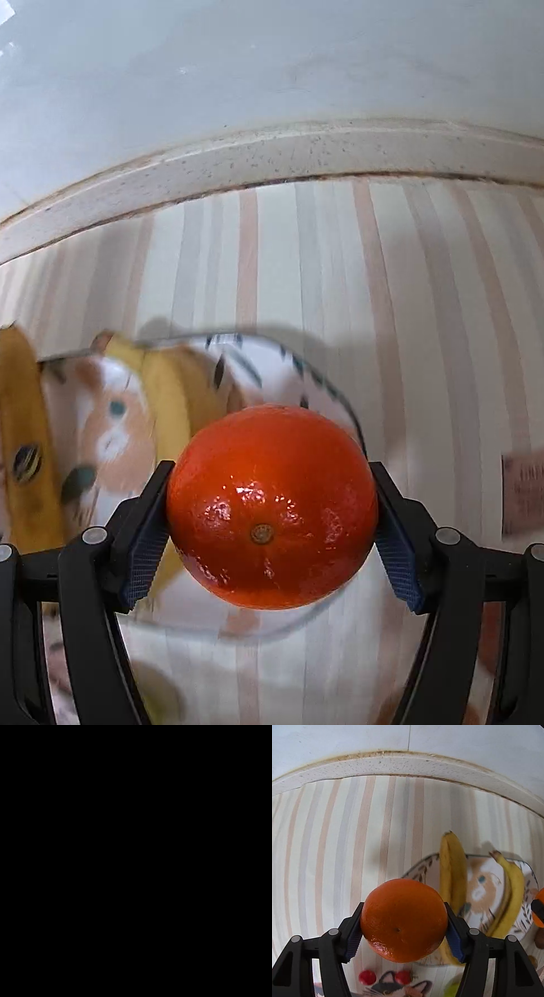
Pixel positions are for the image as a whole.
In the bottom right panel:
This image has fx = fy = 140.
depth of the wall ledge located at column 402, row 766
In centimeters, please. ~18.3 cm
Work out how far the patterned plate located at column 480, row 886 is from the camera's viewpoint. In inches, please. ~7.2 in
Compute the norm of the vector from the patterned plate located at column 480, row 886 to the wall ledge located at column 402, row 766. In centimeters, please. ~21.9 cm
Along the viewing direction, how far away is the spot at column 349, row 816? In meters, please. ~0.189 m
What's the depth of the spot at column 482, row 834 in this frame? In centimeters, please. ~20.1 cm
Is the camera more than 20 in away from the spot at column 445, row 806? No
